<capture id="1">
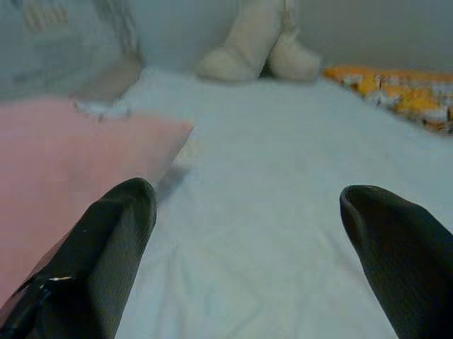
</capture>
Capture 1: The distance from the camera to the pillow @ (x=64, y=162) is 26 cm.
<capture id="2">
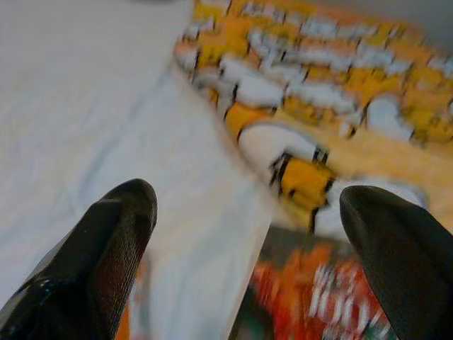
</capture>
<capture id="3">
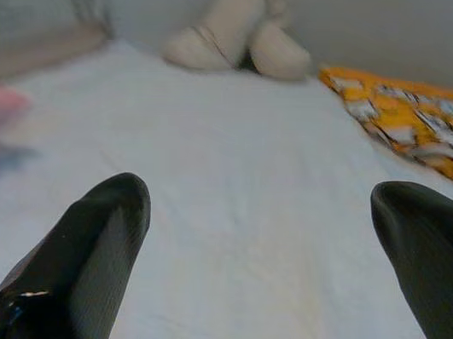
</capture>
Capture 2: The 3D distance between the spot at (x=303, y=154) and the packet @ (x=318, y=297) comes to 17 cm.
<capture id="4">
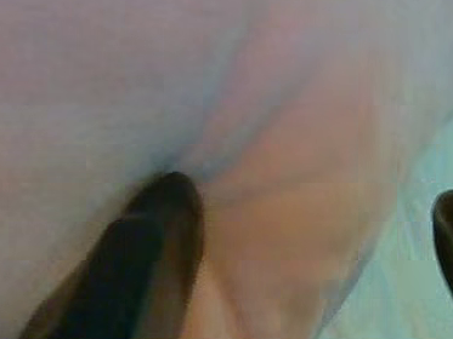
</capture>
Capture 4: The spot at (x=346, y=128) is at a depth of 12 cm.
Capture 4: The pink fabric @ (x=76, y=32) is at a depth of 8 cm.
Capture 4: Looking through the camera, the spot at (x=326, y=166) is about 12 cm away.
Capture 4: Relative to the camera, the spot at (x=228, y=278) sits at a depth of 11 cm.
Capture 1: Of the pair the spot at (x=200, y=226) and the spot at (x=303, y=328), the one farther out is the spot at (x=200, y=226).
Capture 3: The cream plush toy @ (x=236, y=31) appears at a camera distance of 102 cm.
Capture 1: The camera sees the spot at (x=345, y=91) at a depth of 98 cm.
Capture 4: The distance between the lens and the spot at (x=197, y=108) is 10 cm.
